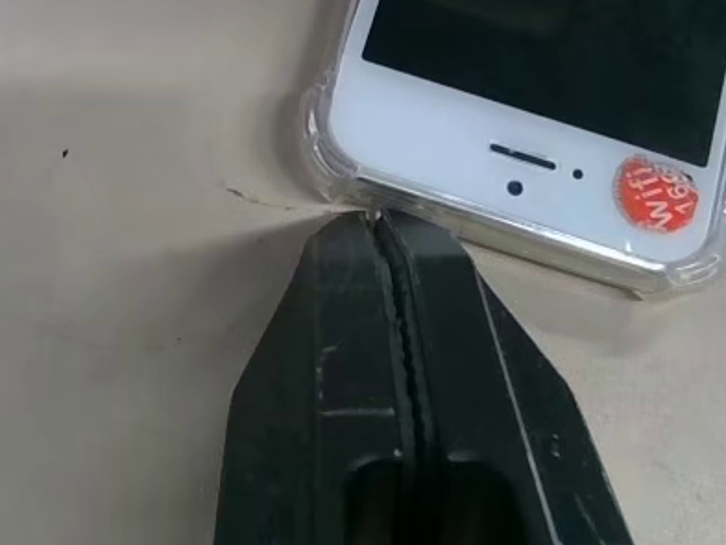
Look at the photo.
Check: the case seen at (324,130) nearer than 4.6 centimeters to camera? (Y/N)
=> N.
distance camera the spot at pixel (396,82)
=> ~9.8 centimeters.
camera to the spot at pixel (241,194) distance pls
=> ~10.1 centimeters.
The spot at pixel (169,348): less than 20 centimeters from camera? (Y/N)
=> Y.
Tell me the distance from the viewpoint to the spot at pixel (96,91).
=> ~10.1 centimeters.
